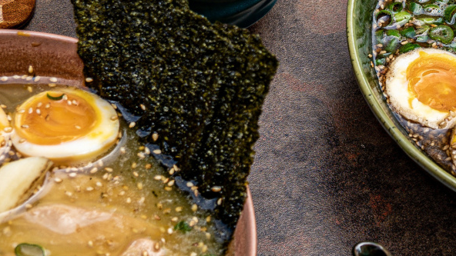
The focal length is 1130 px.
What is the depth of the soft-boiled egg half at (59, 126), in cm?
52.5
